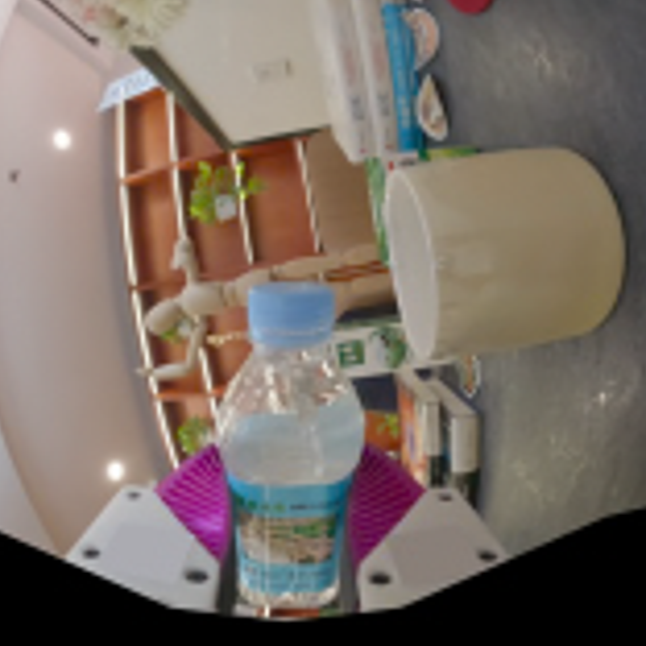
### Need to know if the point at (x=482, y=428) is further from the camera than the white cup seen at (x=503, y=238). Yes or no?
yes

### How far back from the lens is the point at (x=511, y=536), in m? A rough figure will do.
about 0.22 m

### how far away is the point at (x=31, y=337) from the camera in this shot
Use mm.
about 1425 mm

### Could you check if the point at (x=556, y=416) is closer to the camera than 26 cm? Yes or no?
yes

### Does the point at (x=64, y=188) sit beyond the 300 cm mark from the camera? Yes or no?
no

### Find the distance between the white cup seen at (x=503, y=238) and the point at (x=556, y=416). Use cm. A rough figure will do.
about 14 cm

